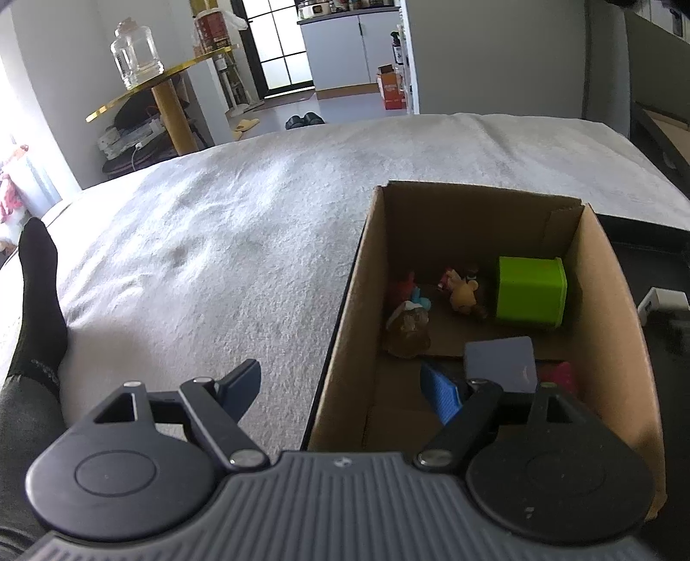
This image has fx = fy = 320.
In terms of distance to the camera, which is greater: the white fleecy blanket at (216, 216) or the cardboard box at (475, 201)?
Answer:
the white fleecy blanket
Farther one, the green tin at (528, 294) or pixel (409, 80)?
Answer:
pixel (409, 80)
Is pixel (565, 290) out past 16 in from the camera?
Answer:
no
